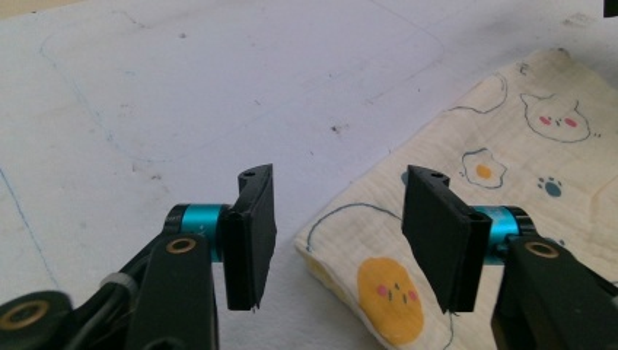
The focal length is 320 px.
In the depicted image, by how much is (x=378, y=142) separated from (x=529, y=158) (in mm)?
107

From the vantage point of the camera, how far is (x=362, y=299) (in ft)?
0.446

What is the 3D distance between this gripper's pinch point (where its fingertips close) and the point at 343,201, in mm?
55

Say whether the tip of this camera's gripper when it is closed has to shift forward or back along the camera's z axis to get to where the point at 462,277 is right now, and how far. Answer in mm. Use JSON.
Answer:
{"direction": "back", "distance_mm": 38}

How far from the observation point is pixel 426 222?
9.2 cm

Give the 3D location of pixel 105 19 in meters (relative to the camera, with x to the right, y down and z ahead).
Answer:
(-0.172, -0.131, 0.264)

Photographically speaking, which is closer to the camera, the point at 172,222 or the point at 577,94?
the point at 172,222

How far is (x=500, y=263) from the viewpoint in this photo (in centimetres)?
7.6

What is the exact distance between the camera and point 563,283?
57 millimetres

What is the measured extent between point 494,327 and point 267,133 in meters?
0.164

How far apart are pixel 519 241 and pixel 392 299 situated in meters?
0.084

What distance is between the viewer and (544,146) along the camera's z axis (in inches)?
8.90

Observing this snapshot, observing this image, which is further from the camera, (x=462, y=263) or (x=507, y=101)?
(x=507, y=101)

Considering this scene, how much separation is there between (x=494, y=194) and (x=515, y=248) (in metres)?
0.147

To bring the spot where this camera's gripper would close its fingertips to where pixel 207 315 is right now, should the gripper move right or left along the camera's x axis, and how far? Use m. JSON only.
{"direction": "left", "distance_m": 0.026}

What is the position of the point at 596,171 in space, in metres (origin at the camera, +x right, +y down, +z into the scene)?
(0.199, -0.003, 0.217)

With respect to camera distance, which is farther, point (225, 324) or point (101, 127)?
point (101, 127)

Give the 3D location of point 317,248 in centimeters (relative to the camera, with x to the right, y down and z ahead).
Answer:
(0.4, 3.4, 14.7)

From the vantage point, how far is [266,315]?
0.462 ft

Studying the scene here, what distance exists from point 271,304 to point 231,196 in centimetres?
6.2

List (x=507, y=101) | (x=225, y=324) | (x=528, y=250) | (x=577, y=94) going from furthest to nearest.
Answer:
(x=577, y=94) > (x=507, y=101) > (x=225, y=324) > (x=528, y=250)

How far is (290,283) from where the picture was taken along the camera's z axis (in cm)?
15.1

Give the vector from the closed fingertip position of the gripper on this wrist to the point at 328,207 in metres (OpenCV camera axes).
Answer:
(0.001, 0.010, 0.052)

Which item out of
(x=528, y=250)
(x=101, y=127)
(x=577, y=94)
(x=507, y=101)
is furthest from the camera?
(x=577, y=94)

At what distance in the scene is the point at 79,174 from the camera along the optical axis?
17.3cm

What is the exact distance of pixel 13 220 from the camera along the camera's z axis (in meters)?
0.154

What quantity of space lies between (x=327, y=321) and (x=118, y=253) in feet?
0.340
